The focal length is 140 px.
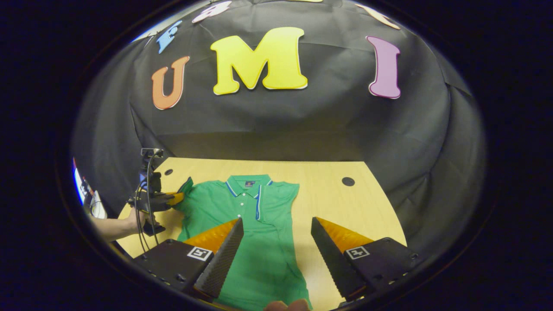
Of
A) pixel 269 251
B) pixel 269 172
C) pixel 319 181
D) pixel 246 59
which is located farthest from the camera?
pixel 269 172

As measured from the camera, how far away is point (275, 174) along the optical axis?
56.6 cm

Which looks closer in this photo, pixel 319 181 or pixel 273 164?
pixel 319 181

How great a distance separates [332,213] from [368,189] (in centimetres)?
20.3

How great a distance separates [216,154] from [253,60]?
0.51 metres

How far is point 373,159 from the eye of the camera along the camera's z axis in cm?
55.7

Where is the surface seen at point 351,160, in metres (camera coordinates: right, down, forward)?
(0.357, 0.008, 0.611)

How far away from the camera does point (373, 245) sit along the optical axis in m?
0.06

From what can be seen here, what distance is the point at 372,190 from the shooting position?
0.44 m

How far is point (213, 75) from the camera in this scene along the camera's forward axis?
0.39 metres

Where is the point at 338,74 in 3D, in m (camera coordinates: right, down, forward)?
(0.198, -0.315, 0.343)

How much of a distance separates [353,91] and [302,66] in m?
0.20

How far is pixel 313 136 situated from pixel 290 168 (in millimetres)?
184

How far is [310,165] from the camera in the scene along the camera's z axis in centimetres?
61.3

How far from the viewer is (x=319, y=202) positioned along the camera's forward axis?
0.42m

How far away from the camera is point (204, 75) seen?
39.2 centimetres

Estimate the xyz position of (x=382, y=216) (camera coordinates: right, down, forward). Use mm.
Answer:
(347, 215, 323)

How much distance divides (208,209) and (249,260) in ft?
0.74

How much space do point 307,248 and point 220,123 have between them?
57.2cm

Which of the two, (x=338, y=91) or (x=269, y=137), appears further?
(x=269, y=137)

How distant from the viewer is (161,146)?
630mm

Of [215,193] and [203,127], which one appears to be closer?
[215,193]

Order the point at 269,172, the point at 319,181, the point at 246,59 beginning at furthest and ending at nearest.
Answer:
the point at 269,172, the point at 319,181, the point at 246,59
